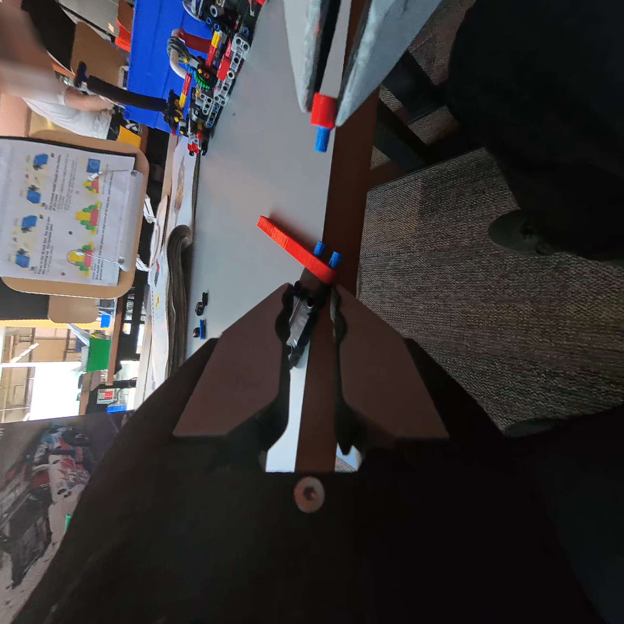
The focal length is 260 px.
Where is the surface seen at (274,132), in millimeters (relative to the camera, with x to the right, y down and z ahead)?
(-31, -145, 212)

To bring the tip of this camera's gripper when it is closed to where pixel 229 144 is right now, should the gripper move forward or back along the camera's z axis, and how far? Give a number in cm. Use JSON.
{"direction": "forward", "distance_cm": 15.1}

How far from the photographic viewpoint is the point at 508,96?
0.219 metres

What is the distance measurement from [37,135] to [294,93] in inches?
26.83

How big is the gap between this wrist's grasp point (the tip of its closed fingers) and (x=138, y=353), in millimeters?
2094

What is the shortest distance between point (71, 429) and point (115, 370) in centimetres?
133.1

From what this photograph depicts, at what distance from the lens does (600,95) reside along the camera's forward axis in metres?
0.159

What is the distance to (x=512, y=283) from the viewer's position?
650 millimetres

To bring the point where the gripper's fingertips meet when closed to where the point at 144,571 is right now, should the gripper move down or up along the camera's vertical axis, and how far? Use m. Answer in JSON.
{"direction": "down", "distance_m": 0.056}

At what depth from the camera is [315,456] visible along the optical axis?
0.494 ft

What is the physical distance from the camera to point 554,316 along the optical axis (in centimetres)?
58.3

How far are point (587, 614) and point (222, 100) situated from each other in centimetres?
44.4

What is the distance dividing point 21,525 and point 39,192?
62.1cm

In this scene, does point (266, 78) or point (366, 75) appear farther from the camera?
point (266, 78)

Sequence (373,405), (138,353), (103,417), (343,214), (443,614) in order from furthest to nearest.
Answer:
(138,353), (103,417), (343,214), (373,405), (443,614)

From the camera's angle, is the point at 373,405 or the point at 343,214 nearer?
the point at 373,405

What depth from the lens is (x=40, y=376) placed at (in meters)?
4.808

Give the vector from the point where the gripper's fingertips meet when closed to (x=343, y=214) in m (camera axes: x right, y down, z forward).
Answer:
(0.019, -0.043, 0.003)

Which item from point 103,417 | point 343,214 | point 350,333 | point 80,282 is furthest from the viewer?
point 103,417

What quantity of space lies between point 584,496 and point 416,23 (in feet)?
0.778

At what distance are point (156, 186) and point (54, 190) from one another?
1442 millimetres

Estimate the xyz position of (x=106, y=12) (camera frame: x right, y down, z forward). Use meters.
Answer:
(-3.632, -5.291, 4.625)

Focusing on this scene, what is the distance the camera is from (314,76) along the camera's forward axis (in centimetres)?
8.0

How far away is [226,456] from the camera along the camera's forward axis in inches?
2.47

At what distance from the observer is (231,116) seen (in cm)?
30.4

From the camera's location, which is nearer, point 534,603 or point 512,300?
point 534,603

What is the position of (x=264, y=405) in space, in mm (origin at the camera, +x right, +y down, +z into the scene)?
(-13, 25, 70)
